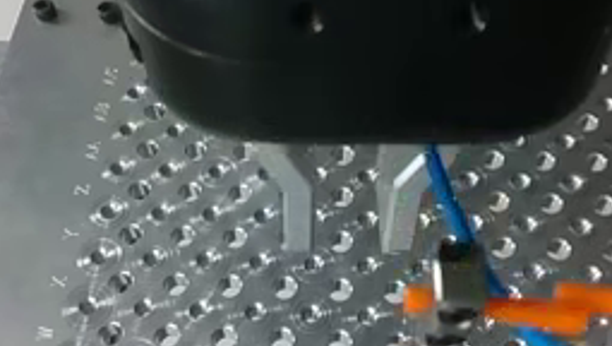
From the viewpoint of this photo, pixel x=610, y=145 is 30.0 cm away.
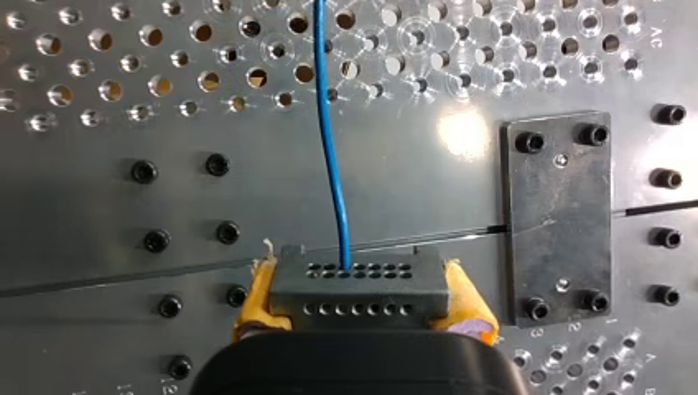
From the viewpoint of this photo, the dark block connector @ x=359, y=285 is 11.3 cm away.
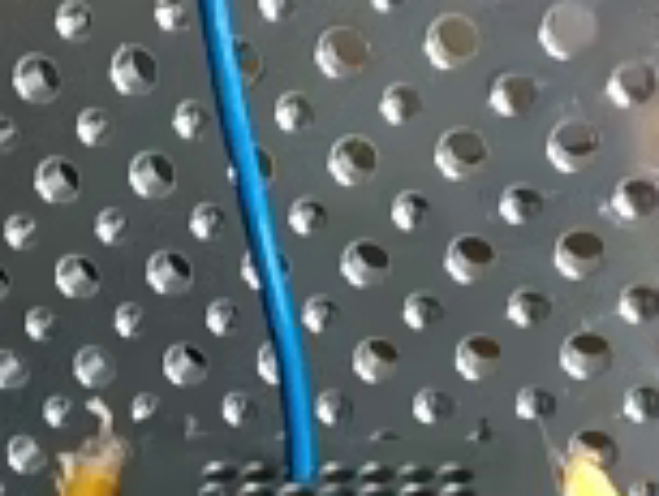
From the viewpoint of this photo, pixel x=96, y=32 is 24.4 cm away.
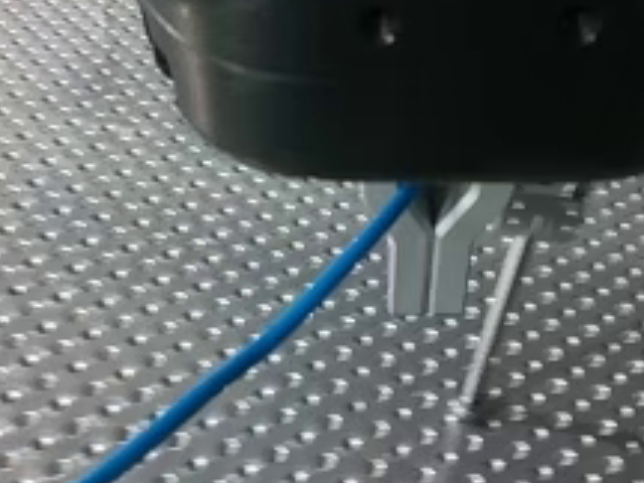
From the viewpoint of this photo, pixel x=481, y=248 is 48.0 cm away.
